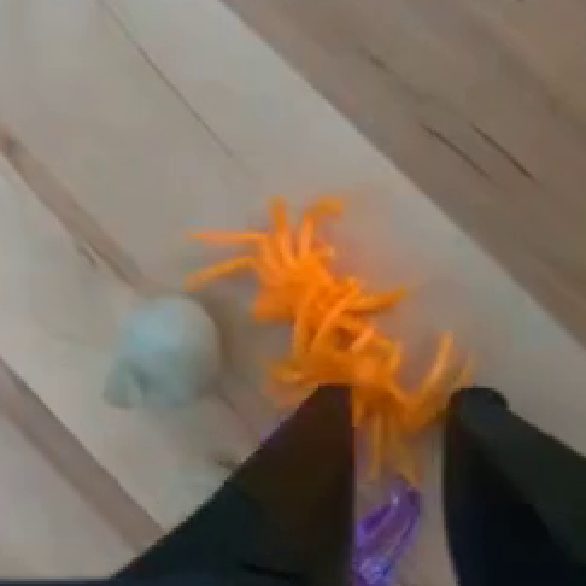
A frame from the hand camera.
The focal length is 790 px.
Operator: With the pale skull at (160, 350) as the goal, is the required motion of the purple trinket at (374, 567) to the left or to the right in the image? Format: JSON
Robot: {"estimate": "left"}
Operator: Imagine someone sliding the orange spider at (396, 401) over to the pale skull at (160, 350). Right or left, in the image? Format: JSON
Robot: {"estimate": "left"}
Operator: Is the pale skull at (160, 350) too wide for the jaws at an opening of 0.03 m? Format: JSON
Robot: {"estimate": false}
Operator: Ignoring horizontal offset, is the purple trinket at (374, 567) down or up from the orange spider at (396, 401) in the frame? Format: JSON
Robot: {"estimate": "down"}
Operator: Which way in the image, up or down, should the robot move the pale skull at (160, 350) to put it at the purple trinket at (374, 567)? Format: JSON
Robot: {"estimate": "down"}
